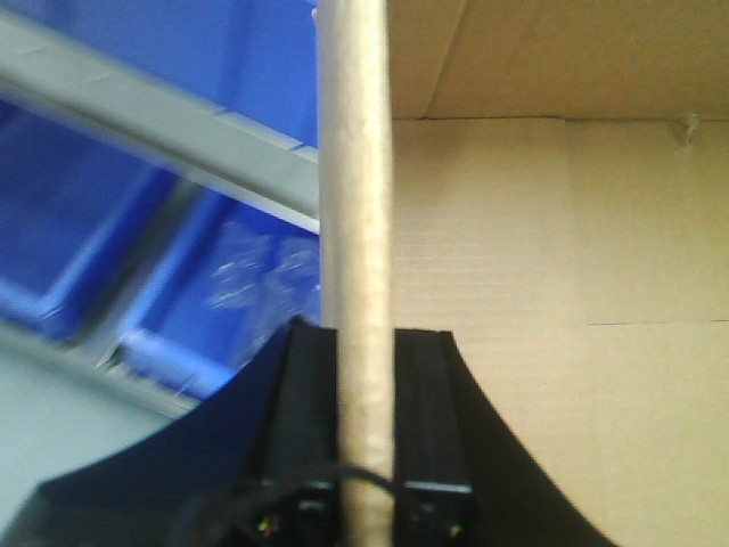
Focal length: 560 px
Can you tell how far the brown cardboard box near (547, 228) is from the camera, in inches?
~13in.
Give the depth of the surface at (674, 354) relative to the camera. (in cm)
~32cm.
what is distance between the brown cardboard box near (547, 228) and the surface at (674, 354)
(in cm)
~10cm.
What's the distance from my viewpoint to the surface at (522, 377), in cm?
~30cm.
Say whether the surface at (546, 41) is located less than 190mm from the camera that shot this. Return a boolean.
False
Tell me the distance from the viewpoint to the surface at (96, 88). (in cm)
~48cm.
